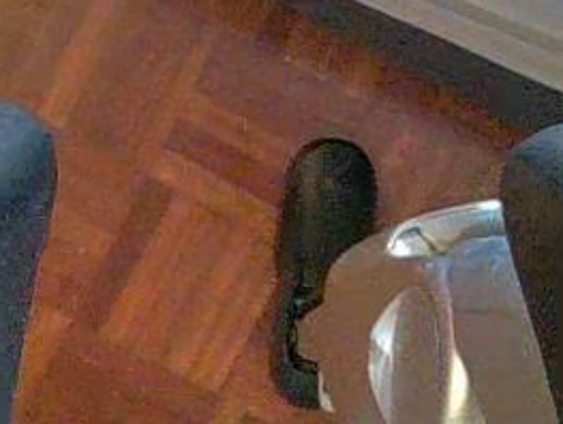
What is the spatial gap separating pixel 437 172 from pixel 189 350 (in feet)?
0.787

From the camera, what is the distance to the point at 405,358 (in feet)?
1.108

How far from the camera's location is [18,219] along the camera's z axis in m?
0.084

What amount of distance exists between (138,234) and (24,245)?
597 mm

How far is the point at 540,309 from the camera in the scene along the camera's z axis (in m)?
0.102

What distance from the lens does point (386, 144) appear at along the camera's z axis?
67.2 cm

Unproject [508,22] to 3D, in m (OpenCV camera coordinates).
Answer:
(0.100, -0.084, 0.379)

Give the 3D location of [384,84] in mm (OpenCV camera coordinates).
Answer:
(79, -99, 665)

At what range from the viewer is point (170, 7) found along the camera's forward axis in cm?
65.1

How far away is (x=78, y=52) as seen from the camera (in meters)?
0.653

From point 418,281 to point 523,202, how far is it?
24.3 cm

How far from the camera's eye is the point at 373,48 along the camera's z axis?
0.657 metres

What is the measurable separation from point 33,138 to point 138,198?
0.586 meters

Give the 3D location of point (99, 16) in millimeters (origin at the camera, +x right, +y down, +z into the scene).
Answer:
(-142, -152, 649)

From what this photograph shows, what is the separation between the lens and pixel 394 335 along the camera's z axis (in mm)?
351

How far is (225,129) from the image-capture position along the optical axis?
2.200 feet
